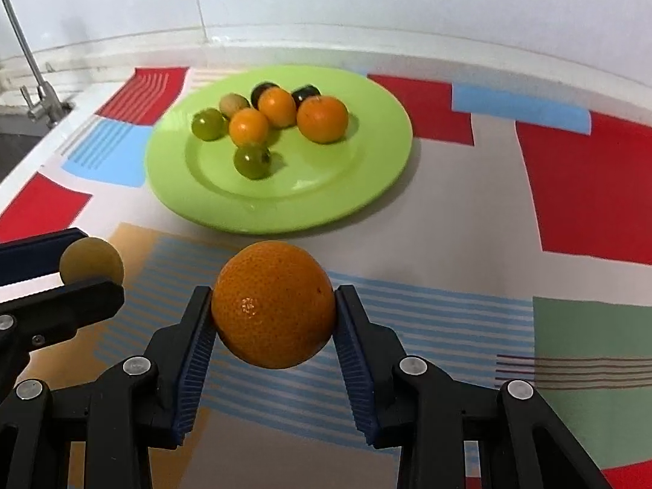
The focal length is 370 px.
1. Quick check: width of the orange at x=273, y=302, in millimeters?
37 millimeters.
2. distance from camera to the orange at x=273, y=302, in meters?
0.099 meters.
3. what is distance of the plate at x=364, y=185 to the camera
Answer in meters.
0.248 meters.
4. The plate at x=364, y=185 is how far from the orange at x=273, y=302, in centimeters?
16.5 centimeters.
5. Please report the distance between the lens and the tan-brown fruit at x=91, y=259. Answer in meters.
0.129 meters.
